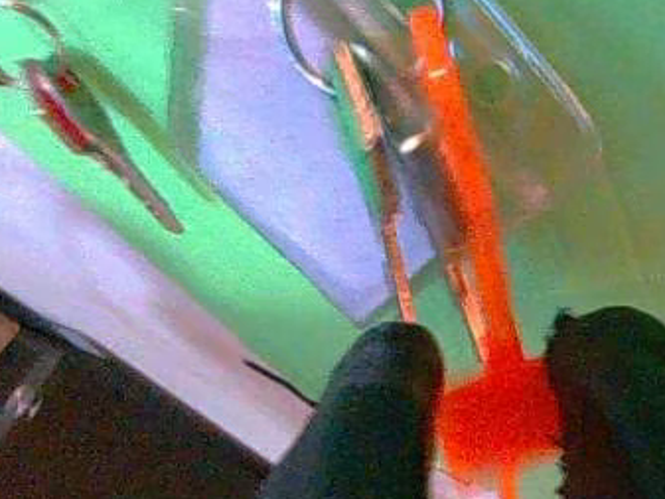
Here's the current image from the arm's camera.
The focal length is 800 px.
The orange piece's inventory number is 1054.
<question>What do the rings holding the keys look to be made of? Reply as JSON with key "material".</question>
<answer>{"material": "metal"}</answer>
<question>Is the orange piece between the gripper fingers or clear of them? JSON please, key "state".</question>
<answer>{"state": "between the fingers"}</answer>
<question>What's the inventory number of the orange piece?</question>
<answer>1054</answer>
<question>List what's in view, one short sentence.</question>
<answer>Some keys on metal rings, a bright orange tag-like piece, clear plastic, a green surface, a pale purple patch and two black gripper fingers.</answer>
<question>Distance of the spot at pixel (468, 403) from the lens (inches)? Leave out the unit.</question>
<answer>4.1</answer>
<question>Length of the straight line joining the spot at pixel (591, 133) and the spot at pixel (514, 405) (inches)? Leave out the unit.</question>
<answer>1.5</answer>
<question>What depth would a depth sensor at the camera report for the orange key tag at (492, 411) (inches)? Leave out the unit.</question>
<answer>4.0</answer>
